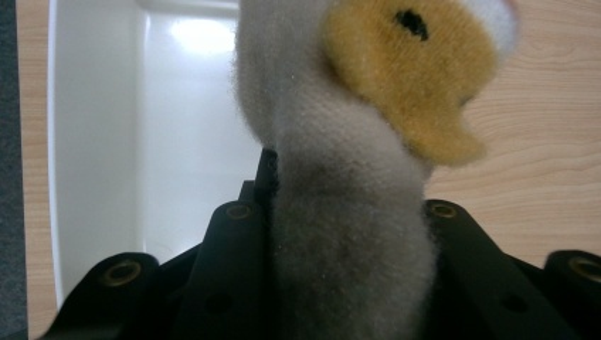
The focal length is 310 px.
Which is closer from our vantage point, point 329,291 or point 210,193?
point 329,291

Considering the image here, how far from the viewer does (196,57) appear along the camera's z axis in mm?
258

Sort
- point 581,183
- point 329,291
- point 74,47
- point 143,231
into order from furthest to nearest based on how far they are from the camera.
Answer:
point 581,183, point 143,231, point 74,47, point 329,291

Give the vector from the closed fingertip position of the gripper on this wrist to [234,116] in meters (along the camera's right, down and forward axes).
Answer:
(-0.061, -0.041, 0.156)

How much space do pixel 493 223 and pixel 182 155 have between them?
309 mm

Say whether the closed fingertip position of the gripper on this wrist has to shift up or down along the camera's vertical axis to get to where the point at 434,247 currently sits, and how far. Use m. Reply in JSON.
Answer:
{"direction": "down", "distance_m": 0.022}

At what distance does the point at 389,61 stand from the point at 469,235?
0.147 ft

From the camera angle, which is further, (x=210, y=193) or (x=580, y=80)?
(x=580, y=80)

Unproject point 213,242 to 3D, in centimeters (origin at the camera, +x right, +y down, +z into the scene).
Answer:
(-2.0, 1.7, 7.0)

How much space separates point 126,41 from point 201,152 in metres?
0.103

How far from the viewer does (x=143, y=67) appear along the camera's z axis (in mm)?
251

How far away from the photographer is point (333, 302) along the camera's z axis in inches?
2.43

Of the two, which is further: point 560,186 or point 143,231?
point 560,186

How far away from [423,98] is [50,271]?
29.4 cm

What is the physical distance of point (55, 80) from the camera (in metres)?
0.161

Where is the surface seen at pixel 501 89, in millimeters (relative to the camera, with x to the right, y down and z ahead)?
(203, -81, 309)

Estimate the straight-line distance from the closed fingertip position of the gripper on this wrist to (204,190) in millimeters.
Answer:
178

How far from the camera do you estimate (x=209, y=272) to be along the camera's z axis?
0.199 ft

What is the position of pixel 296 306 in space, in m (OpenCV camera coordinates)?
(-0.001, 0.029, 0.065)

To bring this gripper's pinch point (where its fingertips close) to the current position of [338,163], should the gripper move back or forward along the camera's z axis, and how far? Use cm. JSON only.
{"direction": "back", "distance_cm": 4.2}

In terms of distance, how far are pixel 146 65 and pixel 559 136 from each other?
410 mm

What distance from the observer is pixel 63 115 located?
6.70 inches

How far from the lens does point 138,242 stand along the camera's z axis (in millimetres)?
254

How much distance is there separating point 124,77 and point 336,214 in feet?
0.800

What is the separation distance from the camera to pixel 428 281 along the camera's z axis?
0.211ft

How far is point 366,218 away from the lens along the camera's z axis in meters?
0.064

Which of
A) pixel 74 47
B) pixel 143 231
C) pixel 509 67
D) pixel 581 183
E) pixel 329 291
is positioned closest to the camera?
pixel 329 291
